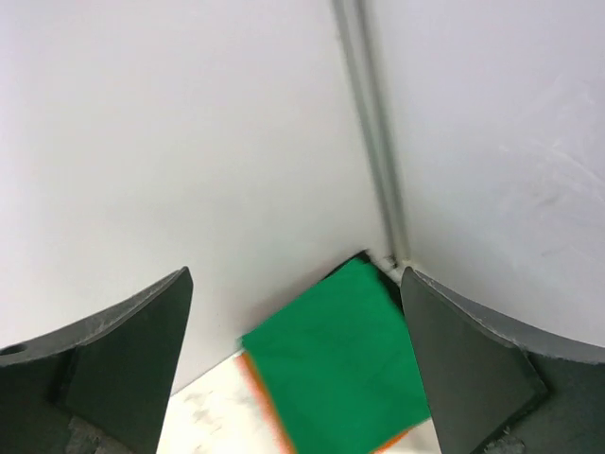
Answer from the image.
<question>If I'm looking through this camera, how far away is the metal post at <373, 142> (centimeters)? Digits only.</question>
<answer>46.0</answer>
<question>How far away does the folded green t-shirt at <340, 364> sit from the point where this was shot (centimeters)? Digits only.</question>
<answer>47.7</answer>
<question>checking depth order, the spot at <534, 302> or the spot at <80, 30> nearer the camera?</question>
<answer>spot at <80, 30></answer>
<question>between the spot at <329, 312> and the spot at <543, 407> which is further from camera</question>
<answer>spot at <329, 312></answer>
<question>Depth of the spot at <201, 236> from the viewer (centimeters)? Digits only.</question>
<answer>43.5</answer>
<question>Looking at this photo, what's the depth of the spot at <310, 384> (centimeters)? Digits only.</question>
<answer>46.8</answer>
